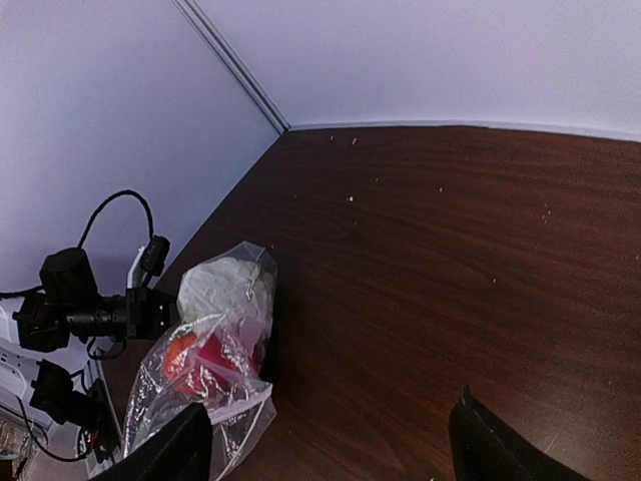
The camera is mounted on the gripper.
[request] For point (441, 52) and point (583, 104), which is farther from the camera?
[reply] point (441, 52)
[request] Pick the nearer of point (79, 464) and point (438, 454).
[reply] point (438, 454)
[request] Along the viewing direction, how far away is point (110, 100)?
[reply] 57 cm
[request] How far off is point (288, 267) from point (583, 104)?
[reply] 46 cm
